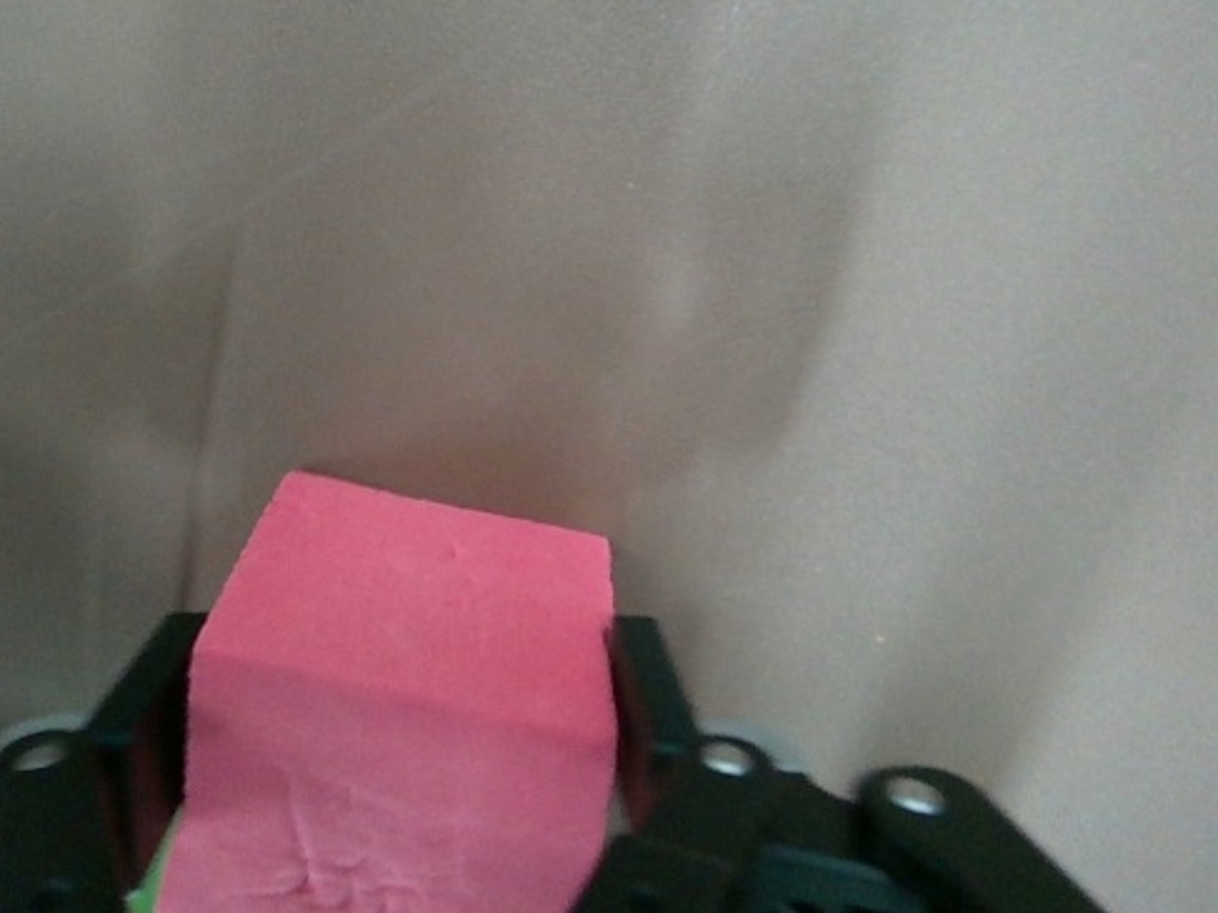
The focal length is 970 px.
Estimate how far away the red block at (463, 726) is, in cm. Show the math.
Real size: about 5.7 cm
Opposite edges: (191, 689), (615, 747)
Apparent size = sqrt((615 - 191)^2 + (747 - 689)^2) = 428 px
Depth = focal length * real size / apparent size = 970 * 5.7 / 428 = 12.9 cm
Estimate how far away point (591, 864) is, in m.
0.130
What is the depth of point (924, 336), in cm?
16.5
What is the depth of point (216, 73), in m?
0.163
